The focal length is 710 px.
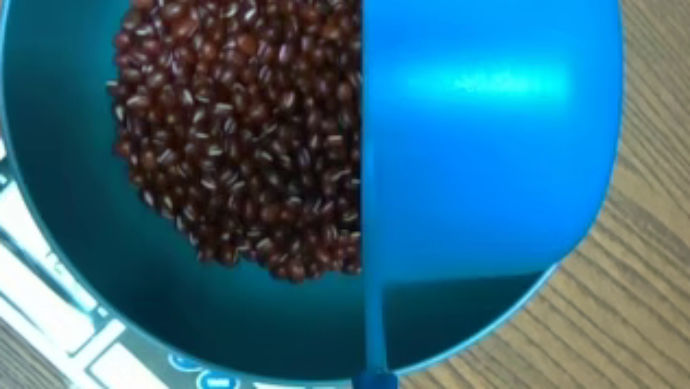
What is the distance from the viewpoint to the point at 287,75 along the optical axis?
0.782 ft

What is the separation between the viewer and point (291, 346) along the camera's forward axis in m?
0.21

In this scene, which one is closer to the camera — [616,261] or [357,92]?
[357,92]

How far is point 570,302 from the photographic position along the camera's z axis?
0.31 meters

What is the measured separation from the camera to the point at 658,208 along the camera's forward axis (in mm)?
316

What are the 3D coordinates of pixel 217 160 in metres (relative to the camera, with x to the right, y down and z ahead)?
(-0.041, -0.011, 0.238)

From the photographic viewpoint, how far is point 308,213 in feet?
0.79

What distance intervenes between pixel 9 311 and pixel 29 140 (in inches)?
4.08

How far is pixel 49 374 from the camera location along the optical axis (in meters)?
0.29

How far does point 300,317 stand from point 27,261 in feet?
0.36

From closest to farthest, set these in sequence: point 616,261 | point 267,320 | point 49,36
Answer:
point 49,36
point 267,320
point 616,261

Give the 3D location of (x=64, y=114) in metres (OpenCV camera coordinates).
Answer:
(-0.082, -0.023, 0.215)

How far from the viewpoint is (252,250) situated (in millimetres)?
244

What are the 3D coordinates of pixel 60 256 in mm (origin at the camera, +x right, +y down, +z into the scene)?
(-72, 16, 186)

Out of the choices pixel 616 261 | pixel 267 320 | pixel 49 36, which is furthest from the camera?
pixel 616 261

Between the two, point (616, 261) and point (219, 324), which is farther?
point (616, 261)

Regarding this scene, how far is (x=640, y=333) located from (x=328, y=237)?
16.9cm

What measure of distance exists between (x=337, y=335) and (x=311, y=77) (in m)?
0.09

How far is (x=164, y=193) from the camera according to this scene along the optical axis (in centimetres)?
23.9

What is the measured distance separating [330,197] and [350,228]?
13mm

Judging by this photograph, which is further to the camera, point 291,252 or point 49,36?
point 291,252

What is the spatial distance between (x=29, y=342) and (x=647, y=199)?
266 millimetres

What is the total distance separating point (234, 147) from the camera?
0.24 metres
